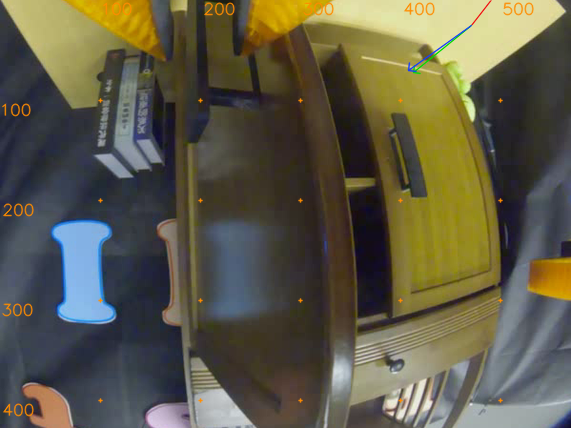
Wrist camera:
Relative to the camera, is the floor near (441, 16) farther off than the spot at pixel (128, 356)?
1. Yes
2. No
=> 2
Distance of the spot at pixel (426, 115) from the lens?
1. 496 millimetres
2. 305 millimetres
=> 1
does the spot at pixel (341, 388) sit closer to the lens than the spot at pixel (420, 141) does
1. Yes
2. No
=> 1
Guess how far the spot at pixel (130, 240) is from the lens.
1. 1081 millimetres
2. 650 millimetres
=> 2
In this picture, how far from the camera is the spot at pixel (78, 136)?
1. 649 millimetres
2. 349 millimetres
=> 1
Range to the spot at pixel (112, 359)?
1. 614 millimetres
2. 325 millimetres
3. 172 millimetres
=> 1
